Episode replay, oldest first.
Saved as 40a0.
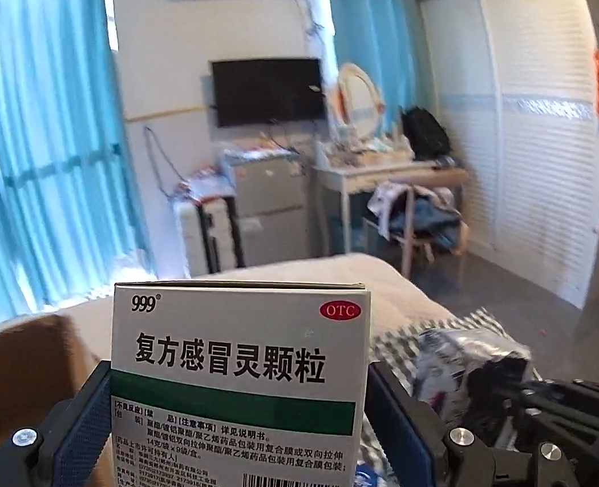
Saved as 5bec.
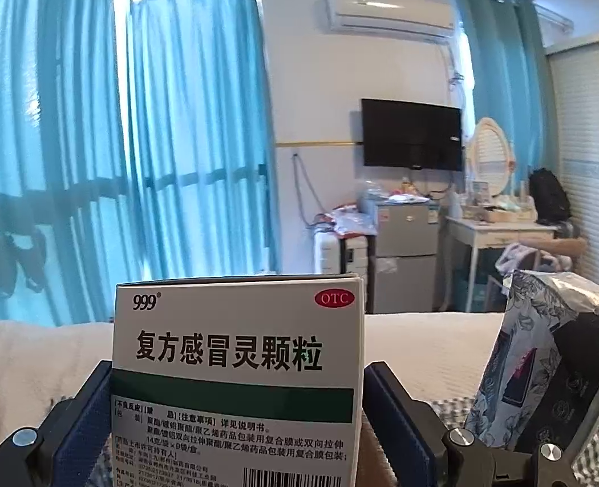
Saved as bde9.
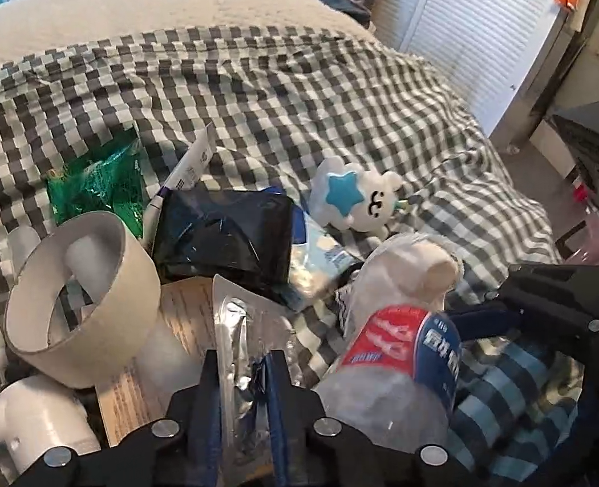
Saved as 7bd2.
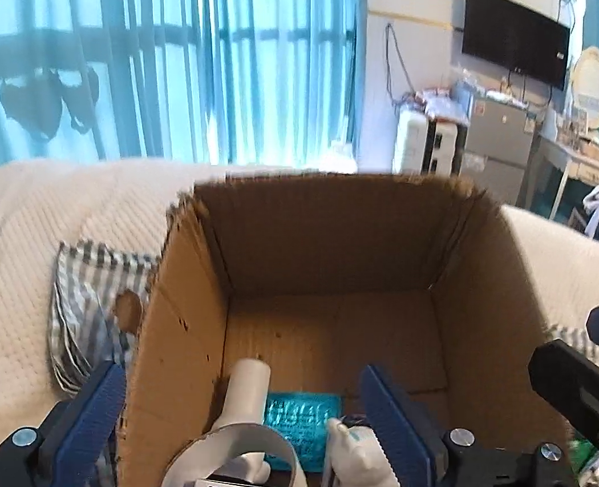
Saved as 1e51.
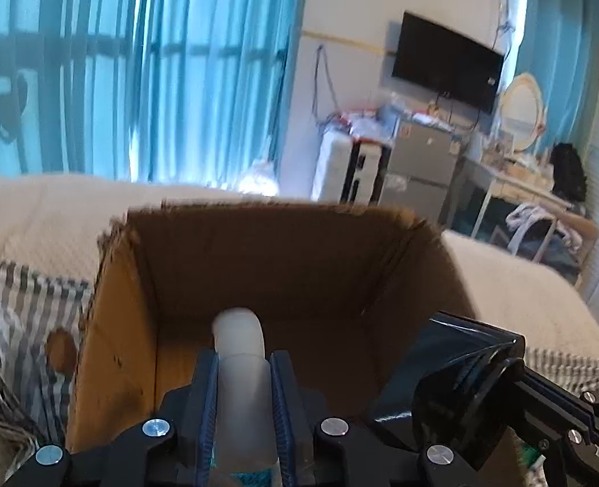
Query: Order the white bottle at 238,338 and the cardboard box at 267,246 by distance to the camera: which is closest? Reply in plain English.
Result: From the camera's viewpoint, the closer of the white bottle at 238,338 and the cardboard box at 267,246 is the white bottle.
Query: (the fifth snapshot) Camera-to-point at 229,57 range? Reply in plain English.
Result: In camera coordinates, the point at 229,57 has a depth of 1.83m.
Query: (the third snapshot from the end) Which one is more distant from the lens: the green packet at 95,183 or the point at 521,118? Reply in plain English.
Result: Measured from the camera, the farther of the green packet at 95,183 and the point at 521,118 is the point at 521,118.
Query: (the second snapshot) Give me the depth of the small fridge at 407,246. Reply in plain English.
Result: The distance from the camera to the small fridge at 407,246 comes out to 1.91m.
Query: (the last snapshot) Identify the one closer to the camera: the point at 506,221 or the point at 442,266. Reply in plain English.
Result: Between the point at 442,266 and the point at 506,221, the nearer to the camera turns out to be the point at 442,266.
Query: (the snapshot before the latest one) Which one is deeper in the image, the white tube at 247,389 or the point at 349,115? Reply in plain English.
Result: Between the point at 349,115 and the white tube at 247,389, the object deeper in the scene is the point at 349,115.
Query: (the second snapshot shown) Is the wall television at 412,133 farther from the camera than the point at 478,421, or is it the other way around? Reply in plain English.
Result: Looking at the wall television at 412,133 and the point at 478,421, the one further back is the wall television at 412,133.
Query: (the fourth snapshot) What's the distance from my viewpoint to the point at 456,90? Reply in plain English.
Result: The depth of the point at 456,90 is 1.67m.
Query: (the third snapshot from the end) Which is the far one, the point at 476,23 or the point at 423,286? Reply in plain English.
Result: Of the point at 476,23 and the point at 423,286, the one farther from the camera is the point at 476,23.
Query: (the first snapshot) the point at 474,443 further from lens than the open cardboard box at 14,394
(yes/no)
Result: no
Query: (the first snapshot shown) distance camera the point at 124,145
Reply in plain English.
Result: The point at 124,145 has a depth from the camera of 1.84m.
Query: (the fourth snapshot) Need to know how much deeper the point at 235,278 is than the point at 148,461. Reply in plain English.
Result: Along the optical axis, the point at 235,278 is offset behind the point at 148,461 by 0.17m.
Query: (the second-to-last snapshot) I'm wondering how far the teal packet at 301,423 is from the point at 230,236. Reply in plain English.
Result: The distance from the point at 230,236 to the teal packet at 301,423 is 0.15m.
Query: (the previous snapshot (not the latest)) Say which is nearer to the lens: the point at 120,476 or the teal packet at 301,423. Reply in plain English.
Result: The nearer to the camera, of the point at 120,476 and the teal packet at 301,423, is the point at 120,476.
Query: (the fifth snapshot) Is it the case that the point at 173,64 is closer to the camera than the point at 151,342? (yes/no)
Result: no
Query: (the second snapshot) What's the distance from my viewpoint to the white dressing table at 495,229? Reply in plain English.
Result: Measured from the camera, the white dressing table at 495,229 is 1.86m away.
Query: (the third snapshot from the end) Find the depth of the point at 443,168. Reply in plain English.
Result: The camera is separated from the point at 443,168 by 0.30m.
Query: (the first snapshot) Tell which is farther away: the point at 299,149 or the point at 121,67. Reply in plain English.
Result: Ranking the point at 299,149 and the point at 121,67 by depth, the farther comes out as the point at 299,149.
